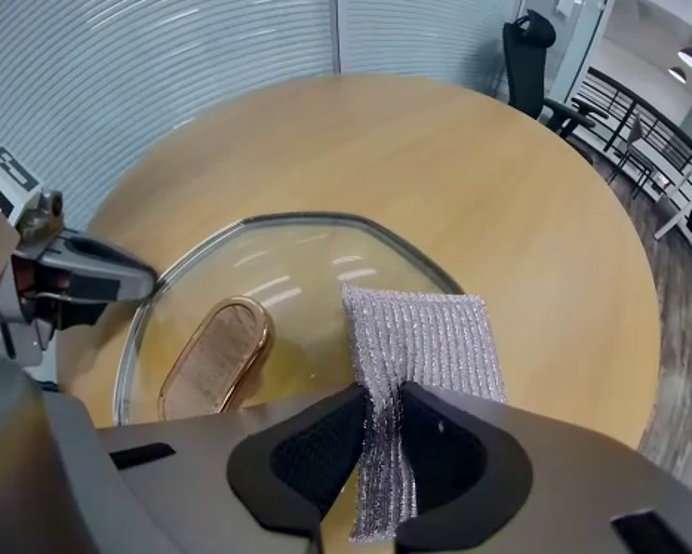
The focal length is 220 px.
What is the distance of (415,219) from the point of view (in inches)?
8.13

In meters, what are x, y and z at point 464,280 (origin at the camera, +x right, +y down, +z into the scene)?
(0.098, 0.003, 0.168)

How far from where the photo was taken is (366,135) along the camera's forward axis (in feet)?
0.999

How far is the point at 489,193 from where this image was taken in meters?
0.220

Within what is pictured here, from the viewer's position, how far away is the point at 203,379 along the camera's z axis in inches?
3.43

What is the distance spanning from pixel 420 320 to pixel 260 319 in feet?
0.271

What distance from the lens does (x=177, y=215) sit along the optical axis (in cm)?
25.6

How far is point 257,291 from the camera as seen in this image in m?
0.187

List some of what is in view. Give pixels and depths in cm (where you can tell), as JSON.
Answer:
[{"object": "silver mesh scrubbing cloth", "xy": [418, 342]}, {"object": "handle", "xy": [214, 356], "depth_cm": 9.2}, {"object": "black chair", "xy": [535, 55]}]

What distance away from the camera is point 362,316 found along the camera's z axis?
0.405ft

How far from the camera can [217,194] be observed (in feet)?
0.866

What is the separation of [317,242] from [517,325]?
185 millimetres

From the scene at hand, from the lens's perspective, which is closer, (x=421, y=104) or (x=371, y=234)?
(x=371, y=234)

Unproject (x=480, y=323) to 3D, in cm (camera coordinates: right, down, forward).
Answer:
(7.9, 2.8, 11.5)

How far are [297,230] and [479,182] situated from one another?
0.221 metres

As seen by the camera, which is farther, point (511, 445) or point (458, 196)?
point (458, 196)

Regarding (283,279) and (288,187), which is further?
(288,187)
